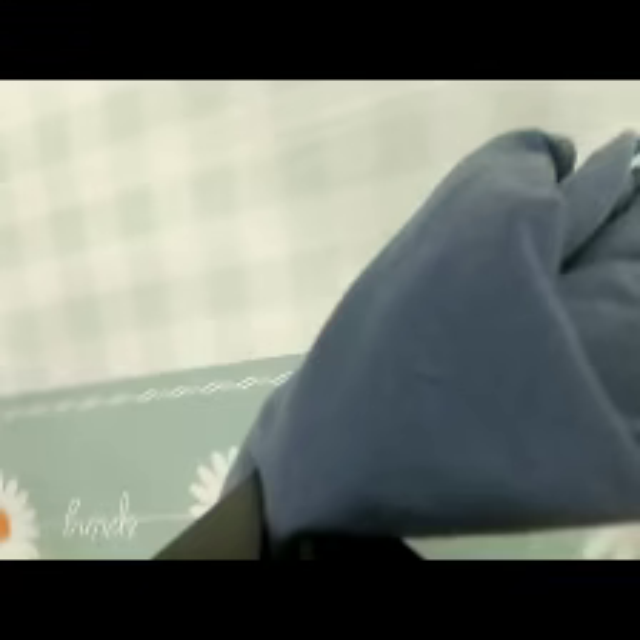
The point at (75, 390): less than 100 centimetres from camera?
yep
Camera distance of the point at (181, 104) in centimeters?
54.6 centimetres
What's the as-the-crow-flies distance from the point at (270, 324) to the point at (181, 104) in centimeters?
19.8 centimetres
